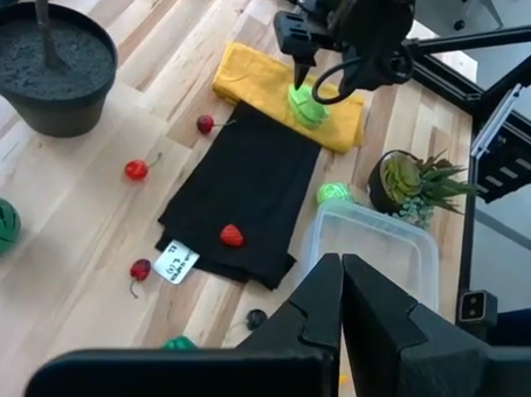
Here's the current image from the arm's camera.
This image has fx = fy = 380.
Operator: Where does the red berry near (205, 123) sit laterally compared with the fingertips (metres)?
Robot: Probably 0.155 metres left.
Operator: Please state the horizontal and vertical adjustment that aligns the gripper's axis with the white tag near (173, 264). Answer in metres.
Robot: Shift 0.169 metres left and 0.153 metres down.
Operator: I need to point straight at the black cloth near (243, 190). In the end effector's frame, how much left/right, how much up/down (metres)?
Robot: Shift 0.102 metres left and 0.094 metres down.
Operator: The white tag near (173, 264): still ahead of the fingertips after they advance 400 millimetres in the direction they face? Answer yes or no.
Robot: No
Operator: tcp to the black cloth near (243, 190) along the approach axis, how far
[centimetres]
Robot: That'd be 38.0 centimetres.
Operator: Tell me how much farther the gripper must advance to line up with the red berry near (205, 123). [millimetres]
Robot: About 416 millimetres.
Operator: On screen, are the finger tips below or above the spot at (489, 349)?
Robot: In the picture, the finger tips are above the spot at (489, 349).
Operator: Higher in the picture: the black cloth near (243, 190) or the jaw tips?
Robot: The black cloth near (243, 190) is higher in the picture.
